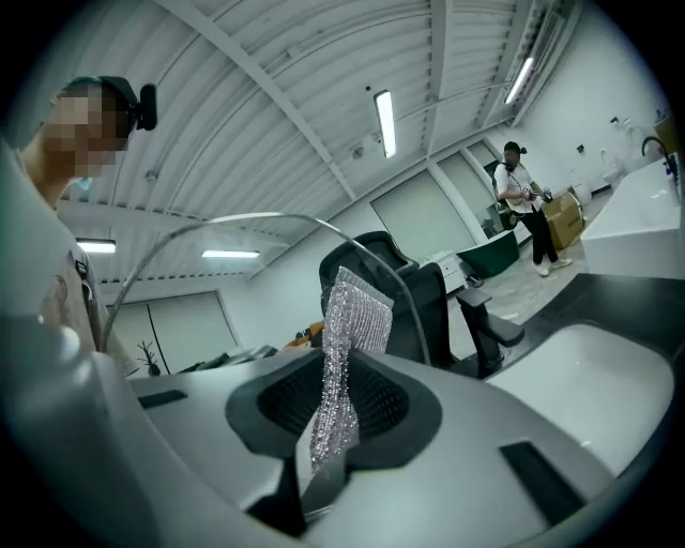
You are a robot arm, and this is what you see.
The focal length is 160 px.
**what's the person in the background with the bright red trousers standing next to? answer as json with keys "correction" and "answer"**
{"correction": "the trousers are black, not red", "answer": "a cardboard box"}

**At what distance from the camera does point (436, 209) appear?**
10.2 feet

**Find the depth of the scrub cloth at pixel (350, 328).**
0.4 feet

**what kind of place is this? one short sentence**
it's a big indoor room with white walls, a ribbed ceiling and strip lights.

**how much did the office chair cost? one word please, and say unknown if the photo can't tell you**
unknown

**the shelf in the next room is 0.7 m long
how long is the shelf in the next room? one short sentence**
the shelf in the next room is 0.7 m long.

